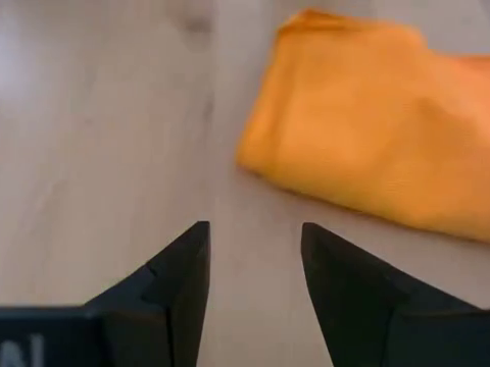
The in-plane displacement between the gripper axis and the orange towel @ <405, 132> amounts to 9.5 cm to the right and 1.5 cm up.
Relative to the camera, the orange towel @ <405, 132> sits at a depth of 20.0 cm.
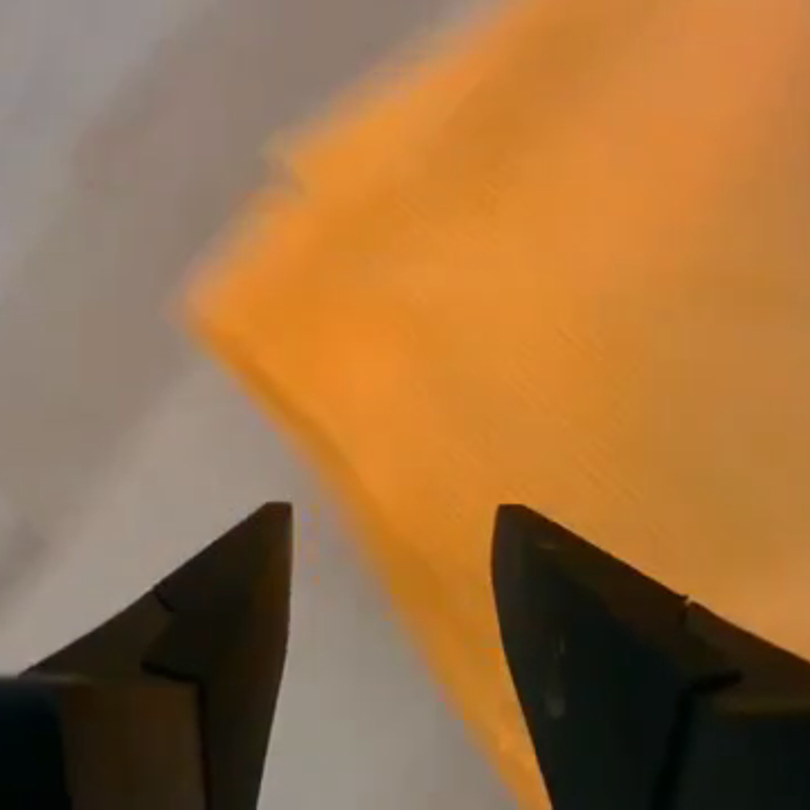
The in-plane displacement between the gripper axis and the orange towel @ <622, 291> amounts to 4.8 cm to the right and 2.9 cm up.
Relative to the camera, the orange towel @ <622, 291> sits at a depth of 14.2 cm.
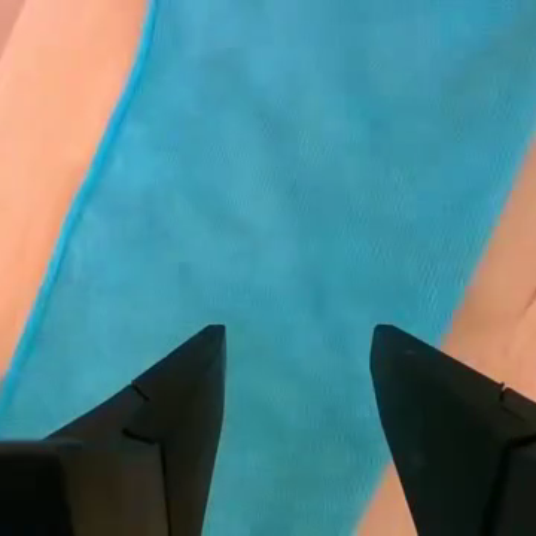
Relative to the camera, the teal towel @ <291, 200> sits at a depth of 18.3 cm.
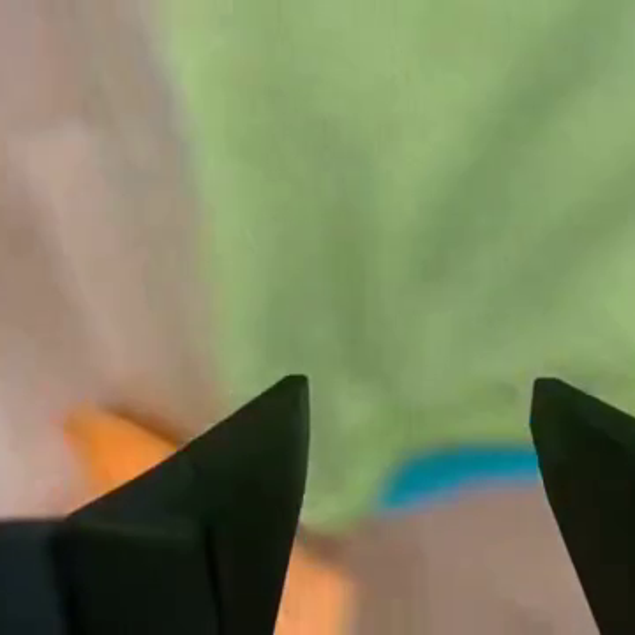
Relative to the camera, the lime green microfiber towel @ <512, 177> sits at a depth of 18.2 cm.
